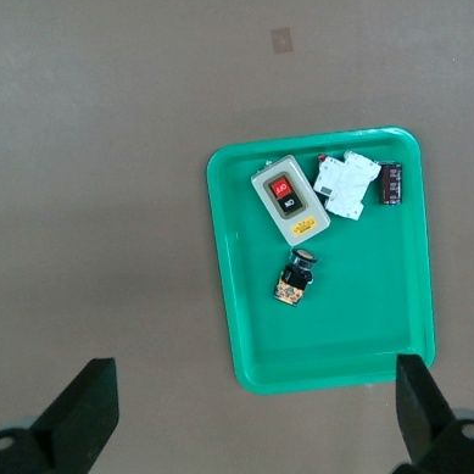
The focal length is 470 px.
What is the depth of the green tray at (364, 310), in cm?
61.7
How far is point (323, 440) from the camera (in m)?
0.663
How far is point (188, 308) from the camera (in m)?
0.633
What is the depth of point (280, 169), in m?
0.557
